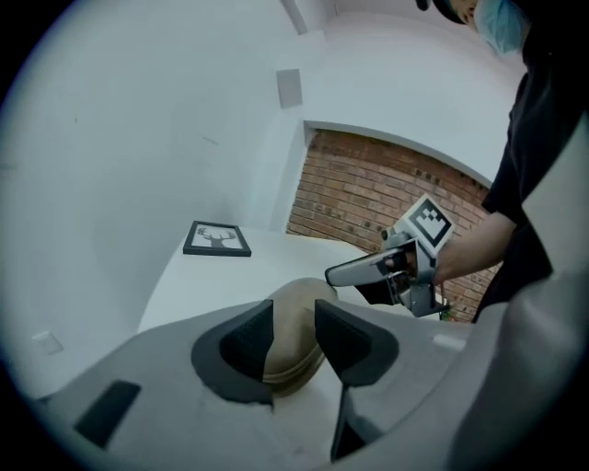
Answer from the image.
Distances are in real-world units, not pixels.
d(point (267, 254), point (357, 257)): 42 cm
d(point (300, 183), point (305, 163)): 14 cm
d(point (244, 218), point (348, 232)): 63 cm
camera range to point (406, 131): 52 cm
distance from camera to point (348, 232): 83 cm
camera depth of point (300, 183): 91 cm
